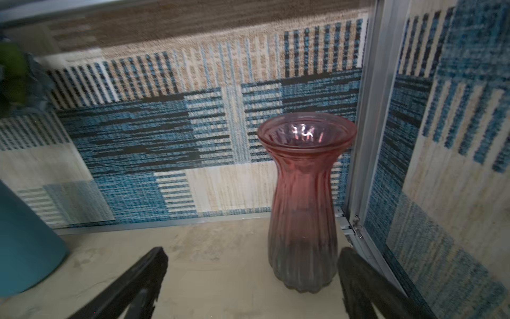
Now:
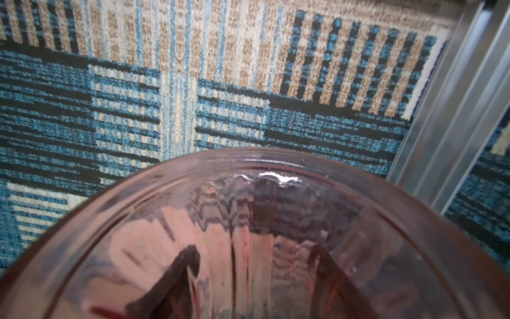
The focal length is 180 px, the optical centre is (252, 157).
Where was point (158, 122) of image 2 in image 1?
[224, 114]
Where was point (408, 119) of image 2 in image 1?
[360, 66]
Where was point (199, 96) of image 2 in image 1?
[243, 93]
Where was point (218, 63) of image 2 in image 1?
[249, 72]
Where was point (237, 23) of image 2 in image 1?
[255, 49]
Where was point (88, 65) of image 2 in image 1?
[184, 96]
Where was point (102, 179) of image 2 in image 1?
[201, 155]
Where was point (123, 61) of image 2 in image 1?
[200, 88]
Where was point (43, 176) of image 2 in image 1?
[171, 163]
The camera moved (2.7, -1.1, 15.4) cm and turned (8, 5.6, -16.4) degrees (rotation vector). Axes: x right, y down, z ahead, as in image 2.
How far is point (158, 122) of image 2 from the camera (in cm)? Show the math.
Match in image 1: (224, 114)
Lens distortion: small
Corrected for the turn = (224, 114) rotated by (-8, -5.6, 16.4) degrees = (217, 131)
Disparity in x = 217 - 158 = 59 px
Pixels from centre = 217 - 252 = -35 px
Depth = (focal length * move right - pixels from centre * move ahead) / disparity = (180 * 2.7 - (-35) * 15.4) / 59 = (486 - (-539)) / 59 = 1025 / 59 = 17.4 cm
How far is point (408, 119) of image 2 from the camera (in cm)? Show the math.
Match in image 1: (360, 66)
Lens distortion: small, but non-square pixels can throw off triangulation
Depth by eye ~ 16.4 cm
